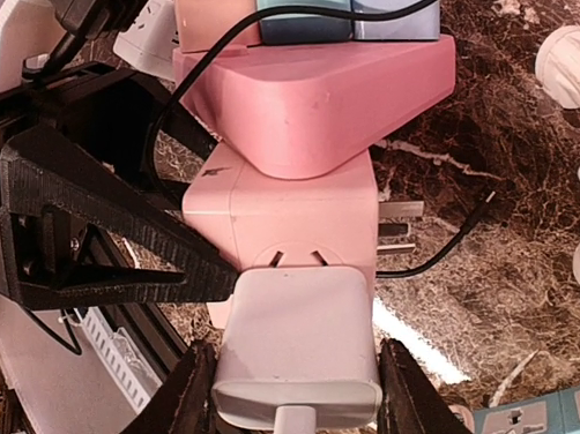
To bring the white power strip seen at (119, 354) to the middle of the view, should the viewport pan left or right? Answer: left
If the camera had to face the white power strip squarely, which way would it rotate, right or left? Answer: left
